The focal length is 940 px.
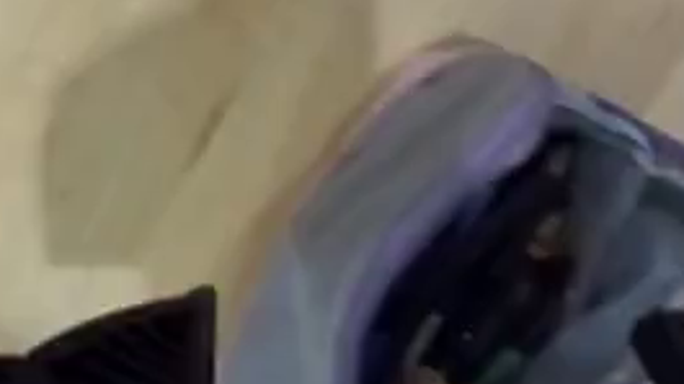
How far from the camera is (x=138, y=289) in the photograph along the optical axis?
33.9cm

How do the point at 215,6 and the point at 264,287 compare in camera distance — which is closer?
the point at 264,287

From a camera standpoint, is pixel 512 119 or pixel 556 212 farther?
pixel 556 212

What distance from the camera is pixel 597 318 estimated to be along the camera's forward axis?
30.5 cm

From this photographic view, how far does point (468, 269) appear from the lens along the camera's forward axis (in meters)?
0.33

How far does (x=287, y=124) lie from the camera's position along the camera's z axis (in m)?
0.34

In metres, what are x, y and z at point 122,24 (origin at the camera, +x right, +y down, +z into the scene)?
(-0.076, -0.058, 0.325)

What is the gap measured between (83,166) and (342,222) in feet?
0.35

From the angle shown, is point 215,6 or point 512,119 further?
point 215,6

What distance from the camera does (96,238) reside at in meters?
0.33

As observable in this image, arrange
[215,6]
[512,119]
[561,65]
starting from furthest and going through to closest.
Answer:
1. [561,65]
2. [215,6]
3. [512,119]

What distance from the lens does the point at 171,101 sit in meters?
0.33

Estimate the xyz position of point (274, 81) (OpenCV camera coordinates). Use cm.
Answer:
(-2.4, -3.9, 33.7)

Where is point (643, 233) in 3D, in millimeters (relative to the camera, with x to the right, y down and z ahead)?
(93, 14, 308)

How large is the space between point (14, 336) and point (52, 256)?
0.03 meters

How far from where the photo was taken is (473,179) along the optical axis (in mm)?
252

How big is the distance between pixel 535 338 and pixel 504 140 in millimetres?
103

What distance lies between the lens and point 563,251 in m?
0.34

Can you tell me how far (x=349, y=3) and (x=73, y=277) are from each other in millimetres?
139

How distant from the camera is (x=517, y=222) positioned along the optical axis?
1.093 ft

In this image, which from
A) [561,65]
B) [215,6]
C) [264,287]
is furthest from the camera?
[561,65]

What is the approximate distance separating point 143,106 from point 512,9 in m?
0.14

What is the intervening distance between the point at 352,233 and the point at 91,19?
12.6 centimetres
